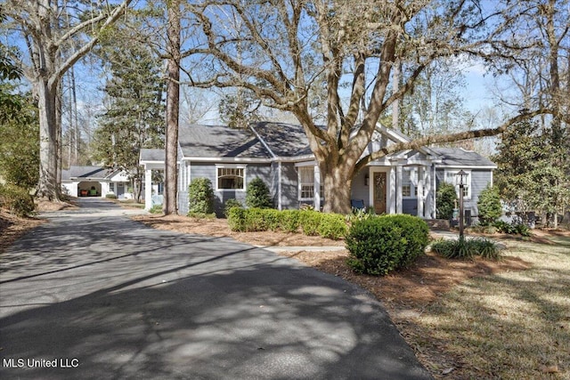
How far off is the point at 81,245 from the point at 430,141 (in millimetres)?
9908

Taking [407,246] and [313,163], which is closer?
[407,246]

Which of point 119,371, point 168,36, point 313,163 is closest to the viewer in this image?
point 119,371

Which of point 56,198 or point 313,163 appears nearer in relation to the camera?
point 313,163

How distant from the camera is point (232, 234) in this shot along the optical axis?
39.1 ft

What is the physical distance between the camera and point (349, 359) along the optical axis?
140 inches

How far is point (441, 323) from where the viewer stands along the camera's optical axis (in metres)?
4.57

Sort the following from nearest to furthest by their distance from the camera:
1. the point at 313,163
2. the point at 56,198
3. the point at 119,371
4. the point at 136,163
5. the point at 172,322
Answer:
the point at 119,371 → the point at 172,322 → the point at 313,163 → the point at 56,198 → the point at 136,163

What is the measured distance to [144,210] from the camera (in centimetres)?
2456

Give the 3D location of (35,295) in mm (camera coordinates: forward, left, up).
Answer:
(5305, 3403, -1432)

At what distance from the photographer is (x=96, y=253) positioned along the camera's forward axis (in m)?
8.64

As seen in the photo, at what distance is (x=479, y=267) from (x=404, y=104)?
2615 cm

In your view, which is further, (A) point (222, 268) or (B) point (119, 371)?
(A) point (222, 268)

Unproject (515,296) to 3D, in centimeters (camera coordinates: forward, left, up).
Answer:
(580, -343, -159)

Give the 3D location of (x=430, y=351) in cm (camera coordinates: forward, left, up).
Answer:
(381, -143, -159)

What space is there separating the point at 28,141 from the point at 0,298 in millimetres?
19696

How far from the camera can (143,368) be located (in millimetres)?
3221

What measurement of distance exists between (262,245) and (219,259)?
225 centimetres

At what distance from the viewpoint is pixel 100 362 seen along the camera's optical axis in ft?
10.8

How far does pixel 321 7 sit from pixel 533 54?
20.9 ft

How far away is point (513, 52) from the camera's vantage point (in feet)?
37.6

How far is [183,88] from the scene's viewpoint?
32531 mm

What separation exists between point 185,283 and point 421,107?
30.7 m
